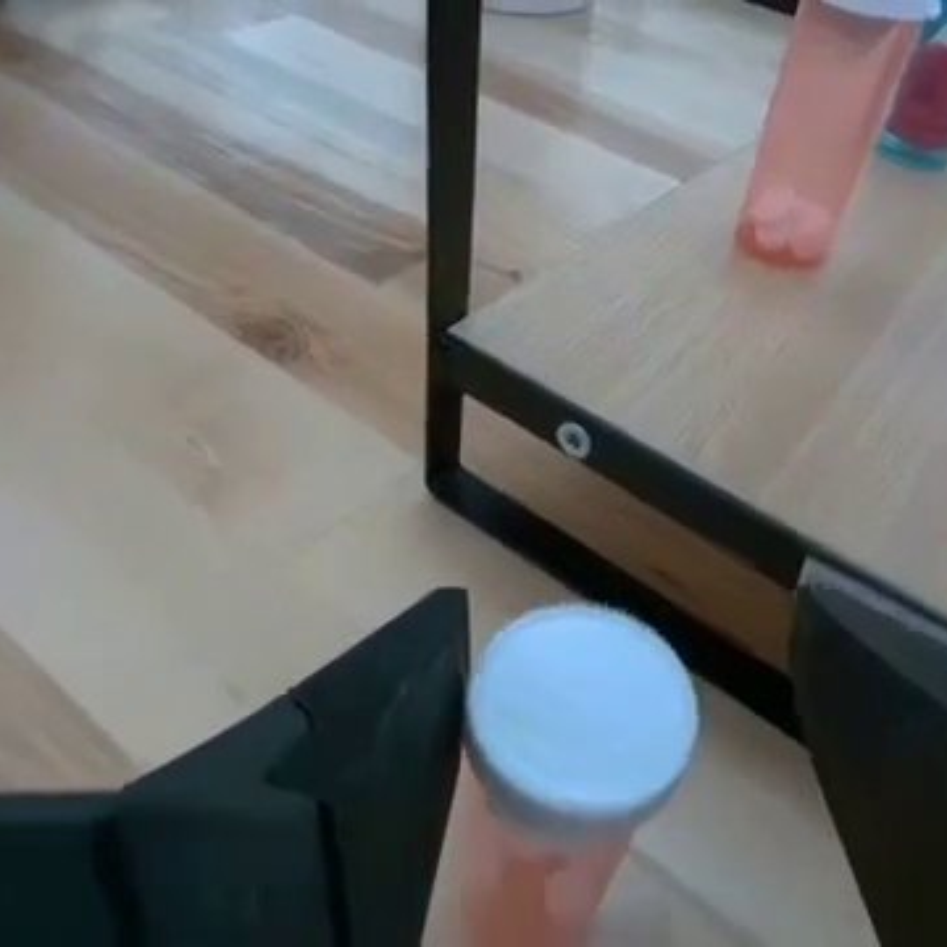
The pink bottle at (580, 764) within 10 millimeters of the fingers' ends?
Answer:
no
